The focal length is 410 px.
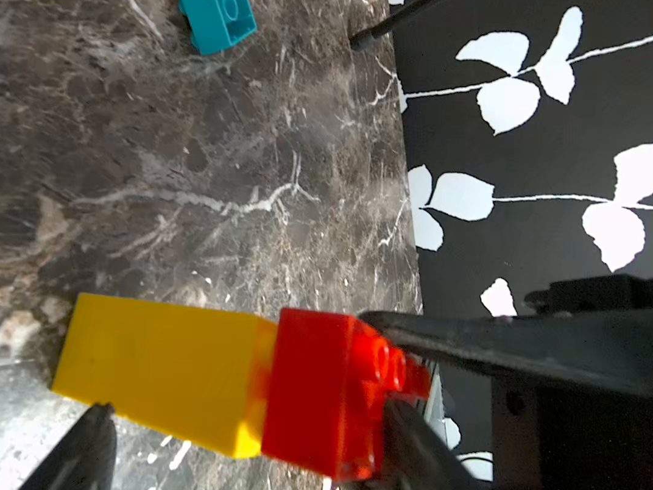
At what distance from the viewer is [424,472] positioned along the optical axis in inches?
3.32

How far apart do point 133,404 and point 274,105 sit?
213mm

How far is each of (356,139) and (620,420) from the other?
34.1 centimetres

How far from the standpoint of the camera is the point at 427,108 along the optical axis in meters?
0.714

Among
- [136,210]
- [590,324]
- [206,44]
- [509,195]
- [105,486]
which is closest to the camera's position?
[105,486]

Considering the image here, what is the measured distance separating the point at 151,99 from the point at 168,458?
0.151m

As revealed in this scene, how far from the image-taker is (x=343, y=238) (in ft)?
1.328

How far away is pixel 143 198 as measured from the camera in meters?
0.167

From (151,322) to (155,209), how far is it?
7.0 cm

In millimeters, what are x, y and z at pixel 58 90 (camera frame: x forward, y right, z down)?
(127, -96, -52)

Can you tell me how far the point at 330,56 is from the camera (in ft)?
1.250

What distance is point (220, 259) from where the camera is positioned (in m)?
0.221

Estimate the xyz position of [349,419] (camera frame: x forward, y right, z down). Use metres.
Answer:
(0.099, 0.004, 0.035)

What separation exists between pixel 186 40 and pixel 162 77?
2.9 cm

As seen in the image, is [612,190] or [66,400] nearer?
[66,400]

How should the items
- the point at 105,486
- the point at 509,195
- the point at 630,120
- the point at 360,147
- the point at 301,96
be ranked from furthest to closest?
the point at 509,195 → the point at 630,120 → the point at 360,147 → the point at 301,96 → the point at 105,486

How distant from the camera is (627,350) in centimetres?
12.6

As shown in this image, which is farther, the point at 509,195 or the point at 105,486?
the point at 509,195

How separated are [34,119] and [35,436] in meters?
0.099

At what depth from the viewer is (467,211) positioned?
2.456 ft

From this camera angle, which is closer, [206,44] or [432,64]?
[206,44]

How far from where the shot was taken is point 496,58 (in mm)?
662

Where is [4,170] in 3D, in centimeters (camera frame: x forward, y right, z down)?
(11.1, -10.2, -2.1)
